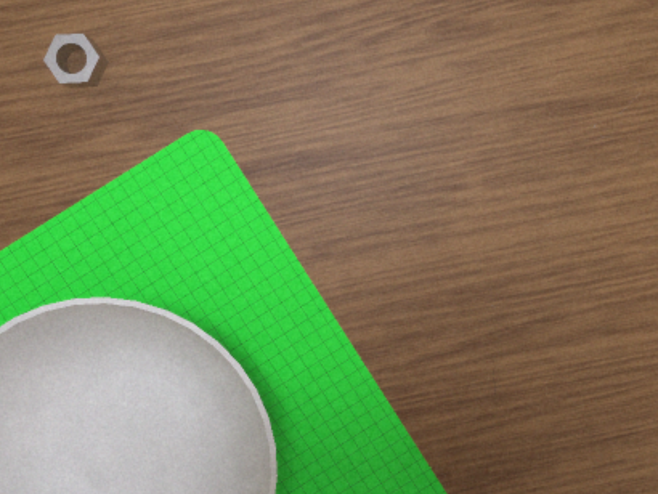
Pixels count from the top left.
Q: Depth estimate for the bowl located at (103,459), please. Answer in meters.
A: The bowl located at (103,459) sits about 0.378 m away.
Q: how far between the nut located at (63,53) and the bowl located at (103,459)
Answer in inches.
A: About 9.0 in, straight-line.
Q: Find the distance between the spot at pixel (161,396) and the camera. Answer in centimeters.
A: It's about 37.5 cm away.
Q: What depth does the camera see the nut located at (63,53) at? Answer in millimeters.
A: I'd say 362 mm.
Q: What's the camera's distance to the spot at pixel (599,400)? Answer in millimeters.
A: Its depth is about 368 mm.
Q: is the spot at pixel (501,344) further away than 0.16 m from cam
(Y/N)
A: Y
